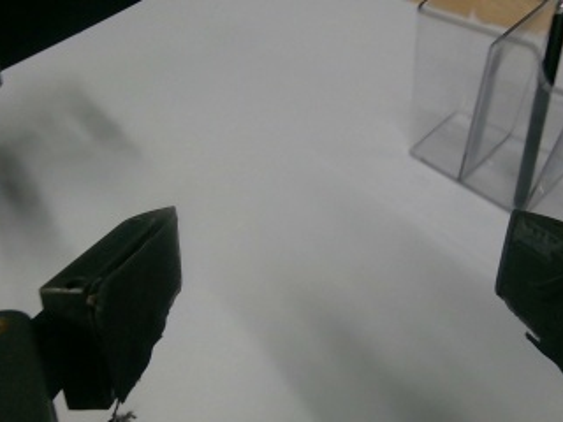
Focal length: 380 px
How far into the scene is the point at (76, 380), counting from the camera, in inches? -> The depth is 2.6 in.
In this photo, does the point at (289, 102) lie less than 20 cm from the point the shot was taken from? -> no
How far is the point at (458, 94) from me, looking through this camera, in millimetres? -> The camera is 196 mm from the point at (458, 94).
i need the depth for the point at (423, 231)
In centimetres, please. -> Approximately 22.3 cm.
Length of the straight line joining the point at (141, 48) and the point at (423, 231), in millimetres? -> approx 370 mm
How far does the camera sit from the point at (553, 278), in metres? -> I'd estimate 0.073 m.
